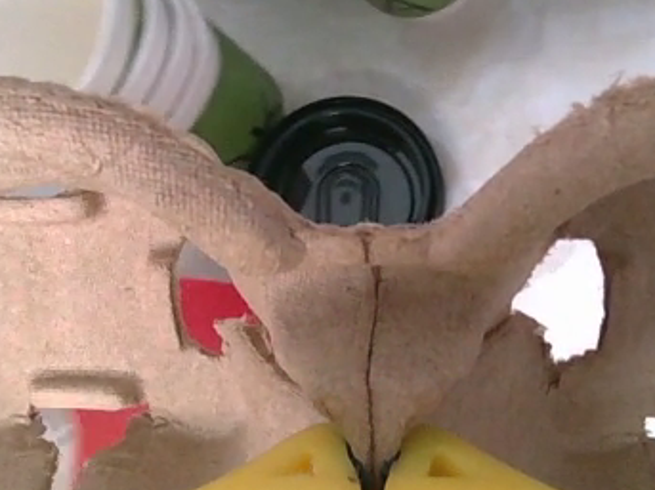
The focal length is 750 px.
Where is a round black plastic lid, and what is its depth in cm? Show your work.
Pixel: (348, 161)
Endpoints: (249, 162), (438, 162)
Apparent size = 438 - 249 = 189 px
True size ≈ 8.7 cm
Distance = focal length × true size / apparent size = 750 × 8.7 / 189 = 34.5 cm
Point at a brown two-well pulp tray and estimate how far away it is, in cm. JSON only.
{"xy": [333, 275], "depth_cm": 8.3}
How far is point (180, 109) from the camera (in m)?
0.284
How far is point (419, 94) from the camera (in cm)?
36.8
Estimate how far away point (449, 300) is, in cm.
8.3
